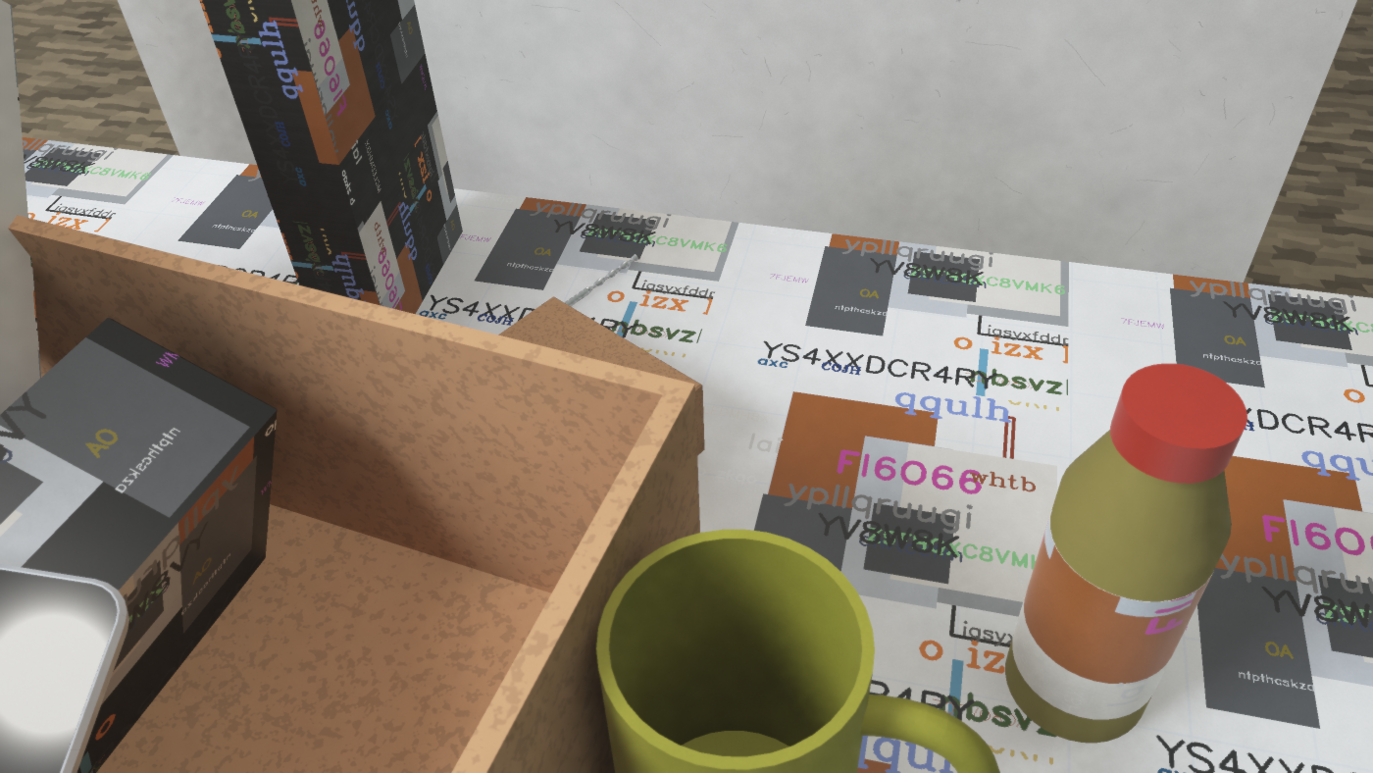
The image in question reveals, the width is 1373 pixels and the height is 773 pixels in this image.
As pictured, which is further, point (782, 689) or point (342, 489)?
point (342, 489)

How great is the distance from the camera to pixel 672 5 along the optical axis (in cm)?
78.0

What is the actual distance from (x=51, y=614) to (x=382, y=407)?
11.5 cm

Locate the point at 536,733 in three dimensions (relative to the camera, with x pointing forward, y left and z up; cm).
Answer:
(25.9, 3.4, -7.9)

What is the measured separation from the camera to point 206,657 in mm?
393

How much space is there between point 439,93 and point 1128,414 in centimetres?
70.3

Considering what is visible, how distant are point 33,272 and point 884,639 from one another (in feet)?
1.040

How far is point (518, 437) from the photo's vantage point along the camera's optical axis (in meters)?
0.350

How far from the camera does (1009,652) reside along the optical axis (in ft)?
1.240

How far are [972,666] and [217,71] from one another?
2.588ft

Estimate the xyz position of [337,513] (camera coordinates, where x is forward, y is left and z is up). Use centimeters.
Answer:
(42.6, 13.0, -4.7)

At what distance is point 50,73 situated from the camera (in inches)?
90.16

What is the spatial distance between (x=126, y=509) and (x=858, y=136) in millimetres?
611

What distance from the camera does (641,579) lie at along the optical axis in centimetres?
29.0

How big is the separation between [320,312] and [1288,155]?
66.1cm

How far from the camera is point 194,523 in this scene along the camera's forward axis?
1.086 feet

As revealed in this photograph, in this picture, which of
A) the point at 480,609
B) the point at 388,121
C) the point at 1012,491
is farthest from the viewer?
the point at 388,121

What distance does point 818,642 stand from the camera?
12.22 inches

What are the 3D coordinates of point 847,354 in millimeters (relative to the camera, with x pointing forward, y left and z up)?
(495, -70, 14)

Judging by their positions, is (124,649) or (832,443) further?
(832,443)

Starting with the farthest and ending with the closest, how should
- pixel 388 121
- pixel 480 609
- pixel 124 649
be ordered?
pixel 388 121 → pixel 480 609 → pixel 124 649

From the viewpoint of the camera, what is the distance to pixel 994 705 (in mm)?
374

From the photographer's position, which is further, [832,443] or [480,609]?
[832,443]
